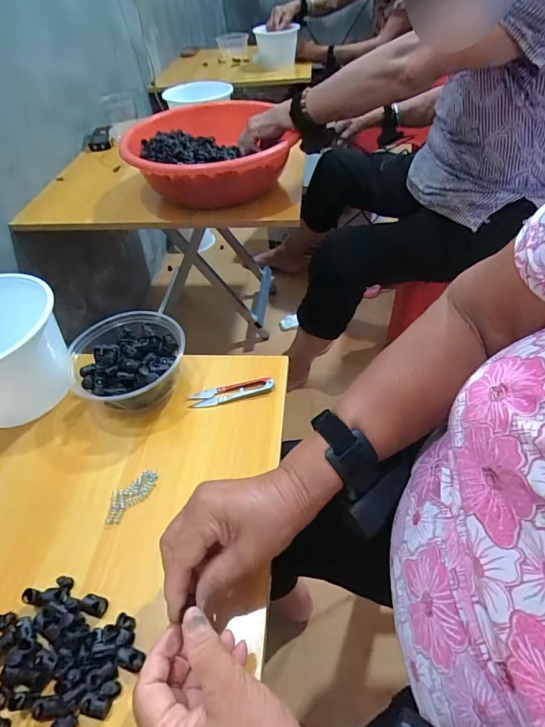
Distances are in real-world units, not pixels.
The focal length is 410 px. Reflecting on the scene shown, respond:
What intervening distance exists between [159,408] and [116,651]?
0.762ft

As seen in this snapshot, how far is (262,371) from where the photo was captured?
49.9cm

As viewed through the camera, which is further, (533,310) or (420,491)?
(420,491)

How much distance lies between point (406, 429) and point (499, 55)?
67.8 centimetres

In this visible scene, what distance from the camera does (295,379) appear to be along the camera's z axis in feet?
3.457

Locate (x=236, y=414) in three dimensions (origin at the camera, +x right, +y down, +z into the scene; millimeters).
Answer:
(-41, 58, 463)

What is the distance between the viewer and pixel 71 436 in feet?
1.508

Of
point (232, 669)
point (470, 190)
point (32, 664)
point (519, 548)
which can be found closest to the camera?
point (519, 548)

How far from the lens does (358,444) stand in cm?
32.7

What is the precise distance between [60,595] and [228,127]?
2.952 feet

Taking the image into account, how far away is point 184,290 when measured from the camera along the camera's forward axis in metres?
1.297

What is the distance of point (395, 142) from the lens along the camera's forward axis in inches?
46.68

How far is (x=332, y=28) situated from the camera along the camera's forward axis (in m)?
1.621

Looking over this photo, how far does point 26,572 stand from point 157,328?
0.276m

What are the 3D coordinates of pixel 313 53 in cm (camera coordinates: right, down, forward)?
(14.9, -112.8, 147.9)

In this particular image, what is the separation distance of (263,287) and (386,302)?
1.325 ft

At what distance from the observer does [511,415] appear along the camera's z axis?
21.1 centimetres

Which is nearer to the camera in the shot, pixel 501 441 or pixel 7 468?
pixel 501 441

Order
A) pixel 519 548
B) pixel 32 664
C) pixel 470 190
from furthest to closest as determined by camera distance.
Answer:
pixel 470 190
pixel 32 664
pixel 519 548

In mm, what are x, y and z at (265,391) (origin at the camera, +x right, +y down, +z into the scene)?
(-8, 33, 477)

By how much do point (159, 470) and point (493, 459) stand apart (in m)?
0.319

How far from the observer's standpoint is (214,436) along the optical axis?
450mm

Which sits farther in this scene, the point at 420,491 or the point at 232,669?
the point at 420,491
